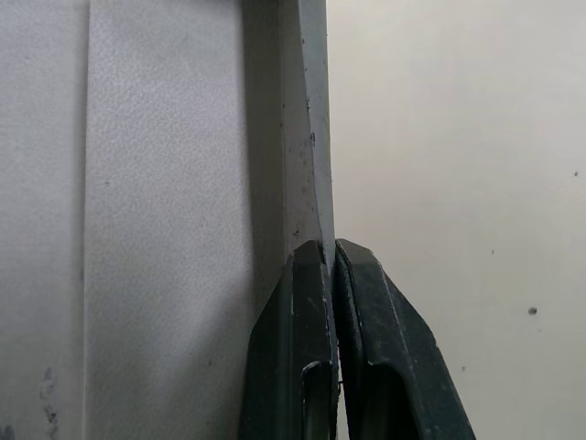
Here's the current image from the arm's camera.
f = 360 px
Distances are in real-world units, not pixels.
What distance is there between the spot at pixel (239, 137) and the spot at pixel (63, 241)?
5 centimeters
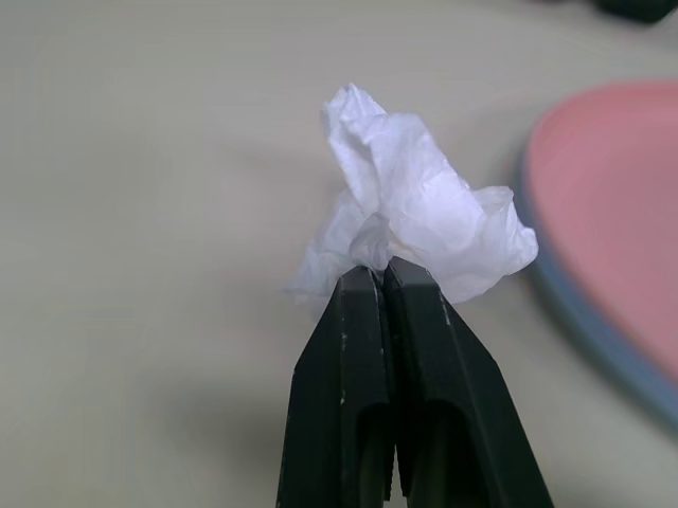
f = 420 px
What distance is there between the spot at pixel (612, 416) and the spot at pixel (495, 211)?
7 centimeters
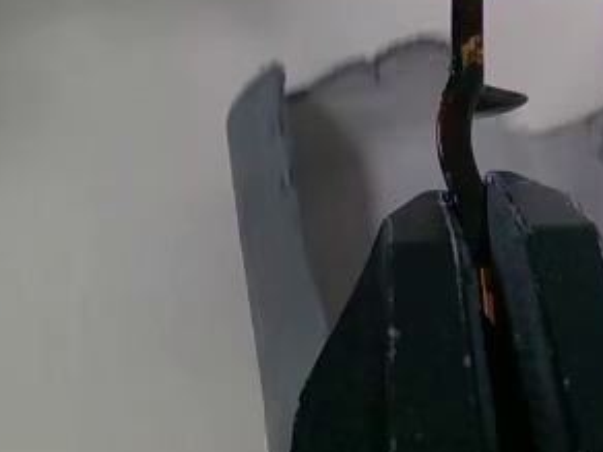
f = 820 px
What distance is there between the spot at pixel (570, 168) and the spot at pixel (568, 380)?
13 centimeters
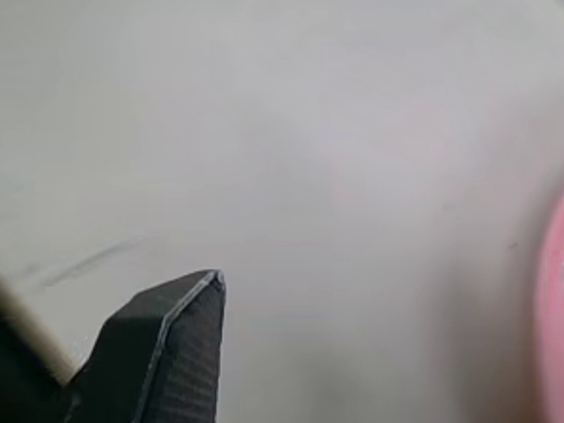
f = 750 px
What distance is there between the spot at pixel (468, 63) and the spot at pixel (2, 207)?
15 centimeters
